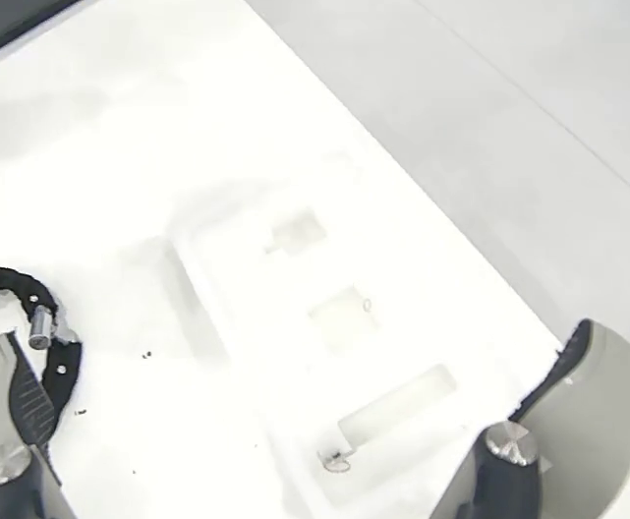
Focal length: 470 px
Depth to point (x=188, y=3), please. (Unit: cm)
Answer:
59.7 centimetres.
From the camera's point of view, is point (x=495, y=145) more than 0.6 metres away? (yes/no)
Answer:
Yes.
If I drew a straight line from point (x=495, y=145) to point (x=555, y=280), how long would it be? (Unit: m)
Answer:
0.372 metres.
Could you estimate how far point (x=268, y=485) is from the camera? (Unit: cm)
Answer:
37.7 centimetres.
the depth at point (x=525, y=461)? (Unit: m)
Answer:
0.077 metres.
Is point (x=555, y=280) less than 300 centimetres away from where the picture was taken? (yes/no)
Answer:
Yes.
